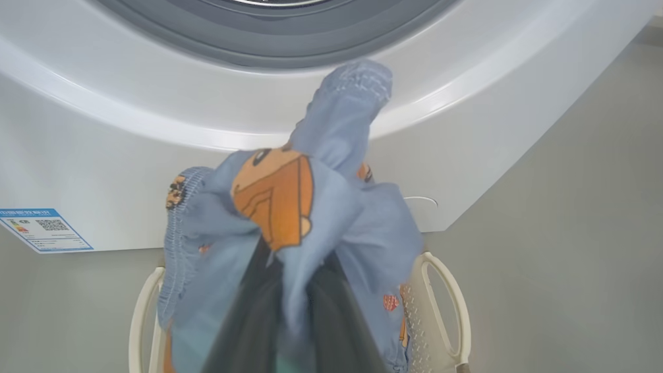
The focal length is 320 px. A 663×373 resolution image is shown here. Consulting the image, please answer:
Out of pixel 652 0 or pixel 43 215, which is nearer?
pixel 652 0

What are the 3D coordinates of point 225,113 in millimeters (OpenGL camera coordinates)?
(-91, 62, -273)

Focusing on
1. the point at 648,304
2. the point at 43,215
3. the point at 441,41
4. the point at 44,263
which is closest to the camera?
the point at 441,41

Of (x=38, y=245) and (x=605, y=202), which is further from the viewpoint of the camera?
(x=605, y=202)

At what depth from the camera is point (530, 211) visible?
601mm

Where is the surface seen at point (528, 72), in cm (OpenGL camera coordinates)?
(15.9, 9.2, -27.4)

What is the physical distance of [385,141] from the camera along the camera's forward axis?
31.3 centimetres

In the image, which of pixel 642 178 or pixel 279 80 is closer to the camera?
pixel 279 80

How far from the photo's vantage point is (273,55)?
9.51 inches

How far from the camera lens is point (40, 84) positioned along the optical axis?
20.6cm

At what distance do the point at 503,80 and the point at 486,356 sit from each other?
36.2 cm

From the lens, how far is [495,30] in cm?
25.4

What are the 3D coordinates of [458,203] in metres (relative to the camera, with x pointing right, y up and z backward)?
(0.170, -0.024, -0.450)

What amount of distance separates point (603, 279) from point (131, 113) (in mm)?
701

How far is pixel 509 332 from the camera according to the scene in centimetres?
46.7

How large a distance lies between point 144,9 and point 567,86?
339 mm

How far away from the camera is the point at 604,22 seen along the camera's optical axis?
245mm

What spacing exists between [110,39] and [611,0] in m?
0.346

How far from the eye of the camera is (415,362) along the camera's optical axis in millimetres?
360

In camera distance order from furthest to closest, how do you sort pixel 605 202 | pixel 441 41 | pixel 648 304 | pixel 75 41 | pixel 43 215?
1. pixel 605 202
2. pixel 648 304
3. pixel 43 215
4. pixel 441 41
5. pixel 75 41

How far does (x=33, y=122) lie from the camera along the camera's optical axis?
22.6cm

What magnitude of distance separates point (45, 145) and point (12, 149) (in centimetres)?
3.0

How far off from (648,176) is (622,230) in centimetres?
19.8
